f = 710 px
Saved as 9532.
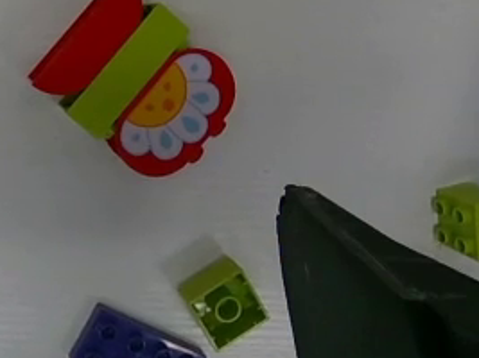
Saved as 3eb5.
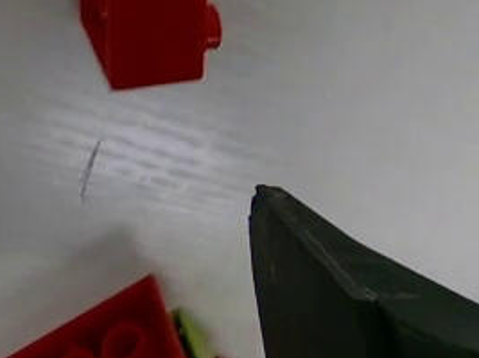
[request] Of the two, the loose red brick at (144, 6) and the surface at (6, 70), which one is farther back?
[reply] the surface at (6, 70)
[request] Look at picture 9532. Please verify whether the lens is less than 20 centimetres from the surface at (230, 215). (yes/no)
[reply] no
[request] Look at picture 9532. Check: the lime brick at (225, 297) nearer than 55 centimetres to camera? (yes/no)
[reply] yes
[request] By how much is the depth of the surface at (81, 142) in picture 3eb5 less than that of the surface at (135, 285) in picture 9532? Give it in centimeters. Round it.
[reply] 18 centimetres
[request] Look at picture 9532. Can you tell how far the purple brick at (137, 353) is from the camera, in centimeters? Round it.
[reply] 35 centimetres
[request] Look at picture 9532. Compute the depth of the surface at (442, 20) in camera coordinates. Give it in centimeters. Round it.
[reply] 39 centimetres
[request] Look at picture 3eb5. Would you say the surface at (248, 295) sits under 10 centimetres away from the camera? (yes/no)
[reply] no
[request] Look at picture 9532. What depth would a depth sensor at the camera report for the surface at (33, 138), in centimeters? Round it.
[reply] 32 centimetres
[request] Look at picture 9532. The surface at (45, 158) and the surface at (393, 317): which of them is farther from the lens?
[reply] the surface at (45, 158)
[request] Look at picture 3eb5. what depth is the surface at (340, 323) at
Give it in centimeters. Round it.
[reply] 9 centimetres
